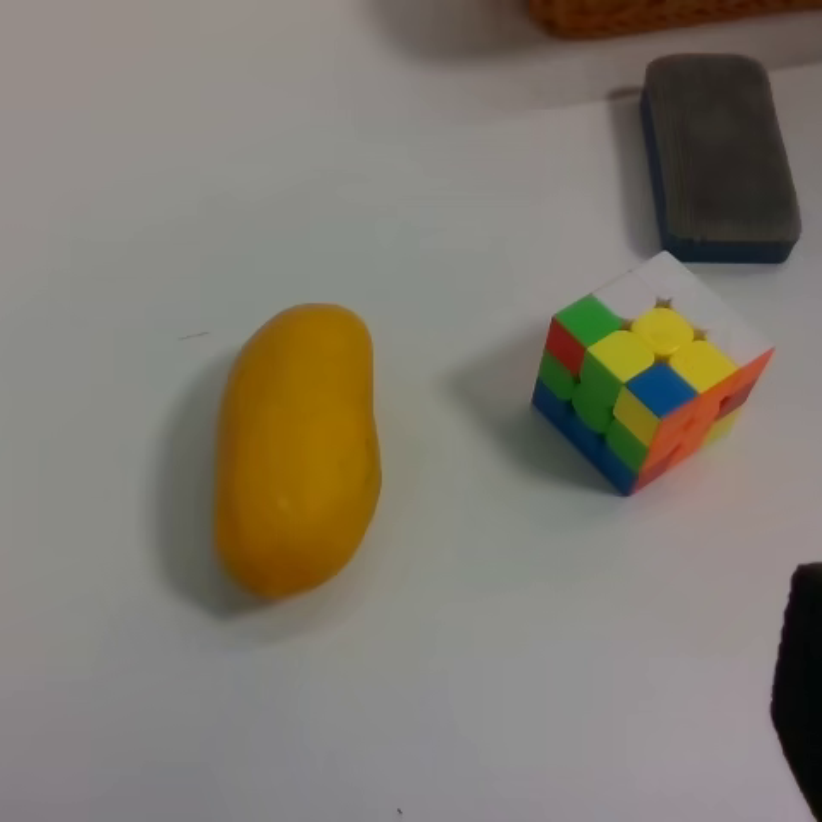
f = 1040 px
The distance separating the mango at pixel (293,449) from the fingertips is 0.166 m.
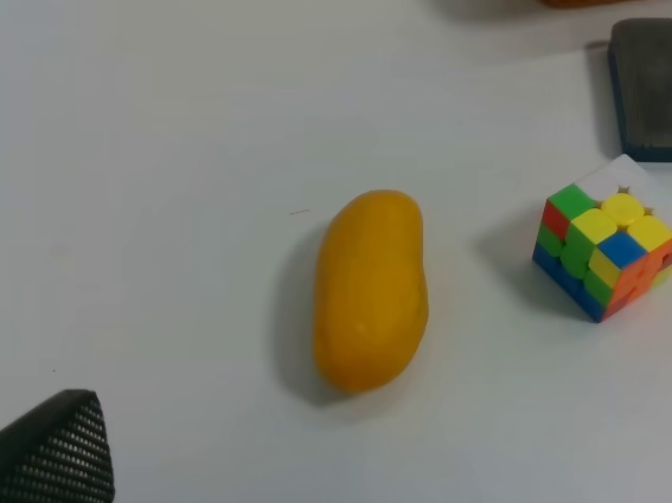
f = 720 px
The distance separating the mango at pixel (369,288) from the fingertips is 0.190 m.
